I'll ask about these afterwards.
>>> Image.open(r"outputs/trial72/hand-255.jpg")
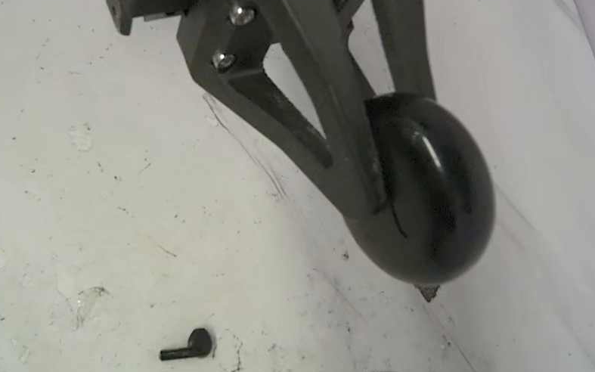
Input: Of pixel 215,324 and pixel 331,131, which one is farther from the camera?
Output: My answer is pixel 215,324.
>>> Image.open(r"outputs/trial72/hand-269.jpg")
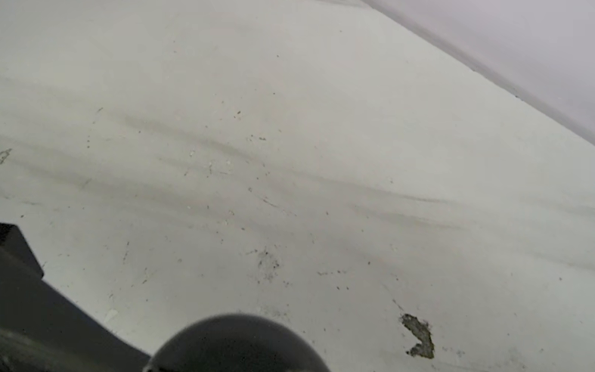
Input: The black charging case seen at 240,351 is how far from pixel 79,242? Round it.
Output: Estimated: 12 inches.
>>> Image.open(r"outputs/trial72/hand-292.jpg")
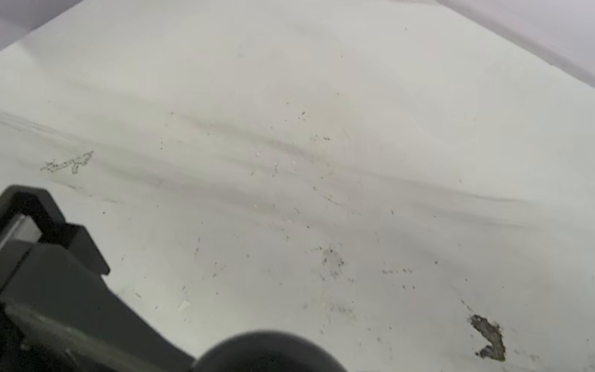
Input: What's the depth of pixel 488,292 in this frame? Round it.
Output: I'd say 17 inches.
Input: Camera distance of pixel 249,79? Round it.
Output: It's about 20 inches away.
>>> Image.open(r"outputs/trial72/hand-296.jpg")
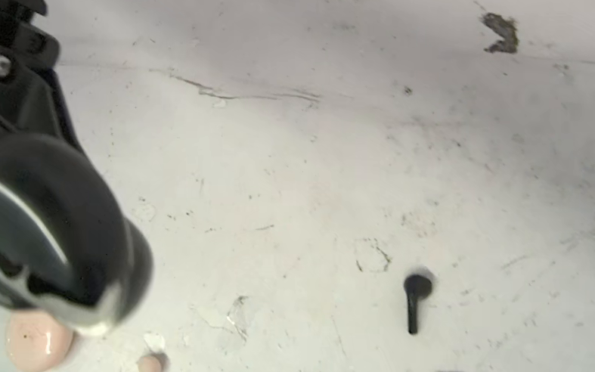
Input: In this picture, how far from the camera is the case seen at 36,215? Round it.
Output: It's roughly 4 inches from the lens.
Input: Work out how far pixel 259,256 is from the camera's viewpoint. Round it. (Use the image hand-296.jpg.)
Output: Depth: 14 inches.
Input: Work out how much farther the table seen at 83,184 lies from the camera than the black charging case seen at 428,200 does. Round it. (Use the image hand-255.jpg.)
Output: Around 8 inches deeper.
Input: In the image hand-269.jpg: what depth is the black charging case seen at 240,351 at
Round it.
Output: 5 inches from the camera.
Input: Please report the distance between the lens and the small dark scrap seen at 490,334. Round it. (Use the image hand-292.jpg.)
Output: Maybe 16 inches.
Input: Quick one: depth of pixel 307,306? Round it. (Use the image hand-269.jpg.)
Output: Somewhere near 16 inches.
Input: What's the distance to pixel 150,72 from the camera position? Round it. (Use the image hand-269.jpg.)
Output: Looks like 19 inches.
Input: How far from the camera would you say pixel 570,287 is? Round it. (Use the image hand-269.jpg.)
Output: Depth: 18 inches.
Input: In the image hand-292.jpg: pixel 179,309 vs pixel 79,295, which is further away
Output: I think pixel 179,309.
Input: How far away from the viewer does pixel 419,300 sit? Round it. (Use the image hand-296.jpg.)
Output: Maybe 13 inches.
